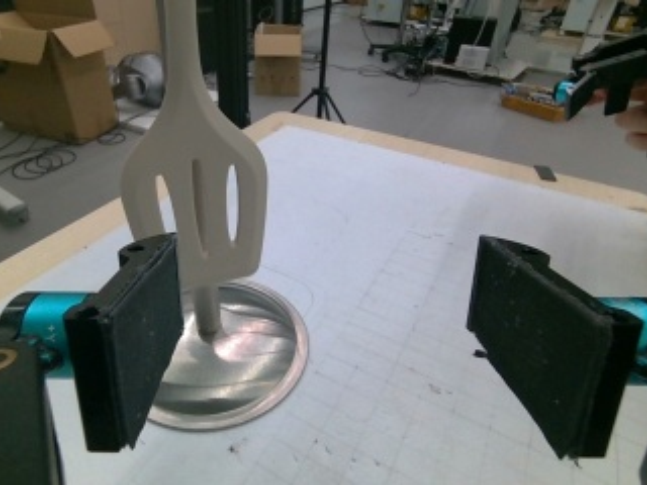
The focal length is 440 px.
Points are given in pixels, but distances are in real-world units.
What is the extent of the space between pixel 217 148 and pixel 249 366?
162mm

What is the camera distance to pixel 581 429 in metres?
0.071

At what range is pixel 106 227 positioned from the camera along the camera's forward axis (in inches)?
17.39

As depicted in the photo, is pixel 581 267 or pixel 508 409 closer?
pixel 508 409

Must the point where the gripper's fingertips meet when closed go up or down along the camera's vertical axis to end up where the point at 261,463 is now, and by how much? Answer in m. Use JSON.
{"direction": "down", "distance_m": 0.126}

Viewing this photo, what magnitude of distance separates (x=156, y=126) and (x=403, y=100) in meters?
2.967

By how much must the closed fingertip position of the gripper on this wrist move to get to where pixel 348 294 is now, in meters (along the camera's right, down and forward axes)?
(0.022, 0.038, 0.278)

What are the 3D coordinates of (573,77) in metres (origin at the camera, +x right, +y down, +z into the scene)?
(0.204, -0.136, 0.379)

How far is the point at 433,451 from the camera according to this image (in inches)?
11.04

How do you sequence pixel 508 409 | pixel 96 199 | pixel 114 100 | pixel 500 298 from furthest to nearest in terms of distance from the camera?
pixel 114 100 > pixel 96 199 > pixel 508 409 > pixel 500 298

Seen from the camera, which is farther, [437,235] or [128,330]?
[437,235]

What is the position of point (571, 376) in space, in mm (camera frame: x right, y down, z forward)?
(39, 21, 73)

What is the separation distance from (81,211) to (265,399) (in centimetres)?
155.9

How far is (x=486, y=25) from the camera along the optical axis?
3448 millimetres

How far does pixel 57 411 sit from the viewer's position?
0.272 meters

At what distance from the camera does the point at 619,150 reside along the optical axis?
2508 mm

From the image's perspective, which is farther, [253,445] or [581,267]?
[581,267]

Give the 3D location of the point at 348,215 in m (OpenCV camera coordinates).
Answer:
(0.027, -0.031, 0.499)

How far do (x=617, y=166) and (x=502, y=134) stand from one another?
574 millimetres

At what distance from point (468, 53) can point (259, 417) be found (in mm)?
3745

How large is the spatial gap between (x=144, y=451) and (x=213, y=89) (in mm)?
2804

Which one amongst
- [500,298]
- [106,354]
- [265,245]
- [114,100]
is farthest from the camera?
[114,100]

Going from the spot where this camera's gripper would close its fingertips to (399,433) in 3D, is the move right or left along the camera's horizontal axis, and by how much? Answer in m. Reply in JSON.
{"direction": "right", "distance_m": 0.049}

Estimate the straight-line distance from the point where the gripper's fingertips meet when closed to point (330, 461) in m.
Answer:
0.198

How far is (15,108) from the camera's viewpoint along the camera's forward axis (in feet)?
6.646

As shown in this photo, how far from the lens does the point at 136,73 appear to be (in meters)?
2.299

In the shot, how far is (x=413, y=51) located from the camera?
3.634 meters
